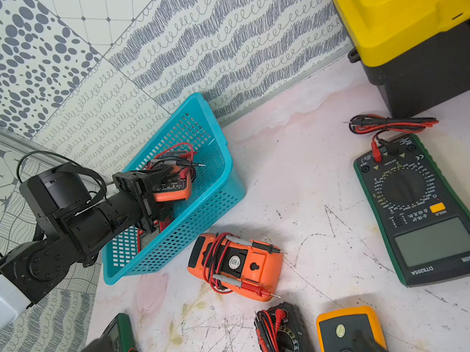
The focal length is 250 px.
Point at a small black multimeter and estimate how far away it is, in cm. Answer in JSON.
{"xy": [441, 247], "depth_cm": 26.9}
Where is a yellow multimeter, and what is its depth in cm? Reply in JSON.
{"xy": [337, 325], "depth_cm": 29.7}
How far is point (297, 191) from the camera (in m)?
0.431
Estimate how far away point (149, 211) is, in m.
0.435
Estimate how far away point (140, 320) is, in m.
0.563
